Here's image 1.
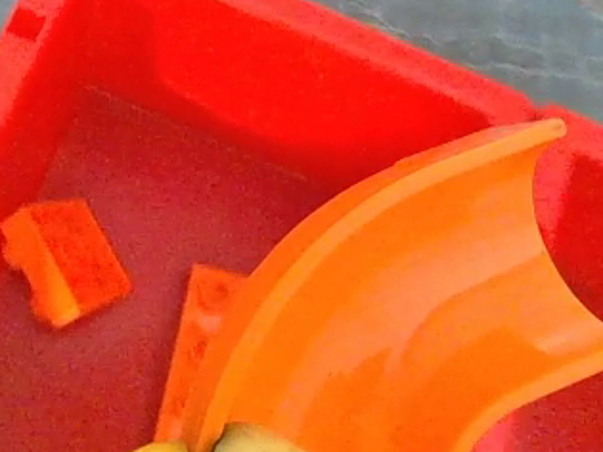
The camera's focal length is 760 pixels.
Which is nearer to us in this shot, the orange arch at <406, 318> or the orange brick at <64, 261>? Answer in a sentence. Between the orange arch at <406, 318> and the orange brick at <64, 261>, the one that comes first in depth is the orange arch.
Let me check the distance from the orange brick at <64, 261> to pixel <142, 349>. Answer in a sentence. Between the orange brick at <64, 261> and pixel <142, 349>, the distance is 4.1 centimeters.
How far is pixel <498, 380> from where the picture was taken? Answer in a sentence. Pixel <498, 380> sits 12.7 centimeters from the camera.
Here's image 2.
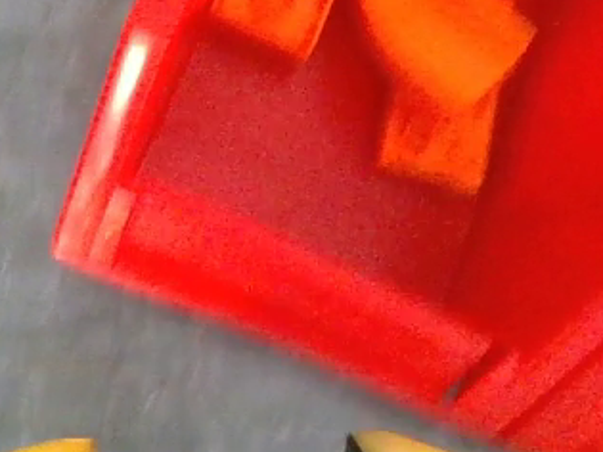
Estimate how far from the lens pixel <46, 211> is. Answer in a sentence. The z-distance from the camera to pixel <46, 211> is 20.2 centimeters.
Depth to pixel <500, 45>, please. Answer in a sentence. Pixel <500, 45> appears at a camera distance of 21.7 centimeters.
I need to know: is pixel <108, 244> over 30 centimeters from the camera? no
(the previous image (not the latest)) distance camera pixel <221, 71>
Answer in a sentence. The camera sees pixel <221, 71> at a depth of 19.7 centimeters.
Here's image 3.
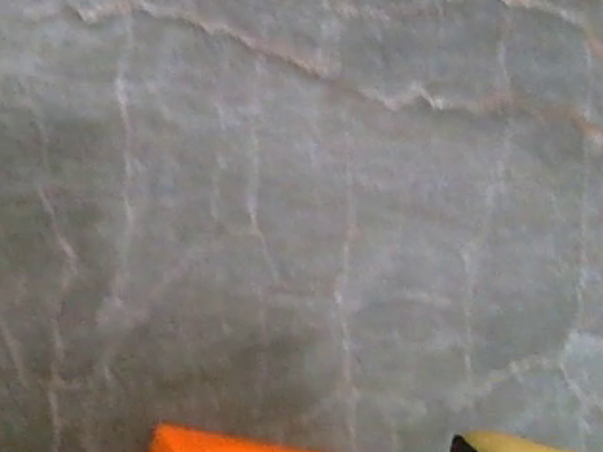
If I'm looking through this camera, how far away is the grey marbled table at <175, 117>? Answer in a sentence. Seen from the camera, the grey marbled table at <175, 117> lies at a depth of 10.9 centimeters.
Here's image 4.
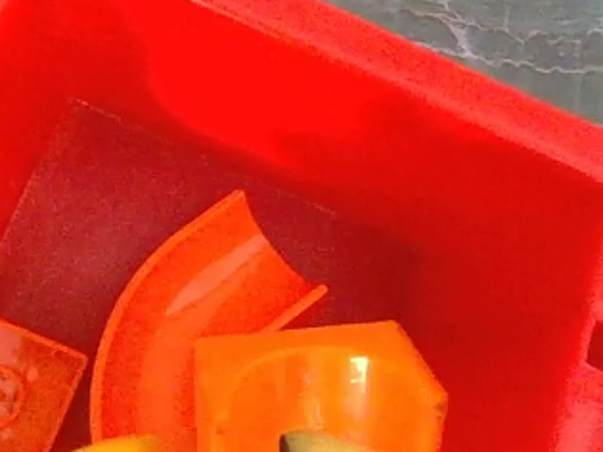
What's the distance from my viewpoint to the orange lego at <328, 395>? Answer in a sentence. The camera is separated from the orange lego at <328, 395> by 12.7 centimeters.
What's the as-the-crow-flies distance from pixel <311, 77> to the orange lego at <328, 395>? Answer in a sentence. Measured in 3D, the distance from pixel <311, 77> to the orange lego at <328, 395> is 5.3 centimeters.
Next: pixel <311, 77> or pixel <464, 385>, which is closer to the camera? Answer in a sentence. Of pixel <464, 385> and pixel <311, 77>, the one nearer the lens is pixel <311, 77>.
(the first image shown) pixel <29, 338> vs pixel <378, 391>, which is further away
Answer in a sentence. Looking at pixel <29, 338> and pixel <378, 391>, the one further back is pixel <29, 338>.
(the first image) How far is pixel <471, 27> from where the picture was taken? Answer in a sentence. The depth of pixel <471, 27> is 28.6 centimeters.
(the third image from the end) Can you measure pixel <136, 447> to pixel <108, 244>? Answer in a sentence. The Euclidean distance from pixel <136, 447> to pixel <108, 244> measures 6.3 centimeters.
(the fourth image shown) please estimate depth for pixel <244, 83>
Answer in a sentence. The depth at pixel <244, 83> is 13.6 centimeters.
